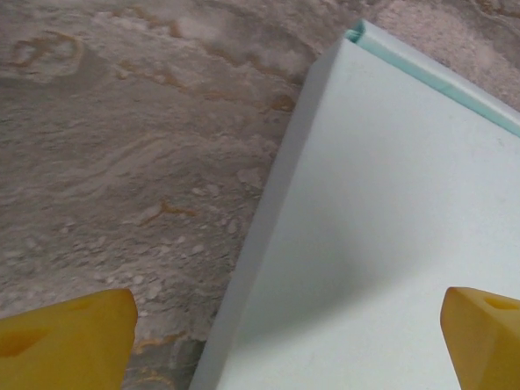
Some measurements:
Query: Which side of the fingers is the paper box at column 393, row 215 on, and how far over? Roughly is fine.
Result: right: 0.03 m
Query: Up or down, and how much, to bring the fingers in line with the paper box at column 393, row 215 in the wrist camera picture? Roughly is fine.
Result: up: 0.01 m
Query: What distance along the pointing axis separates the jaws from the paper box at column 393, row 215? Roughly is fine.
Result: 0.03 m
